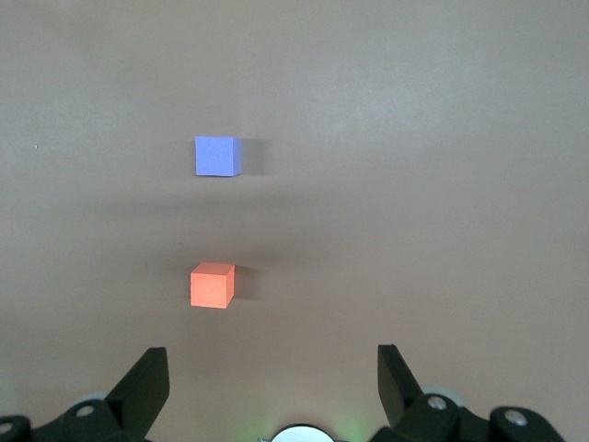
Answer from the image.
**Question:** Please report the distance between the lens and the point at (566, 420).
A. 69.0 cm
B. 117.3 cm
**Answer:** A

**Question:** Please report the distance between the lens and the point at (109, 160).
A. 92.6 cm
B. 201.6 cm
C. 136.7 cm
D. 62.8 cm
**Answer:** D

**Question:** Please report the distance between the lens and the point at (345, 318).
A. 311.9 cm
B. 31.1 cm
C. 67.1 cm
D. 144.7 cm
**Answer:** C

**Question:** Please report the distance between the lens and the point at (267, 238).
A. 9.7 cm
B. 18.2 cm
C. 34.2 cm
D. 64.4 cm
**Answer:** D

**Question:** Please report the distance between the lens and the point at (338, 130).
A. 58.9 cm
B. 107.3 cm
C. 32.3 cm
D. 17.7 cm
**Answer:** A

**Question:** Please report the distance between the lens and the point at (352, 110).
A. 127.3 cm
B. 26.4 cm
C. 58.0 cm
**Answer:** C

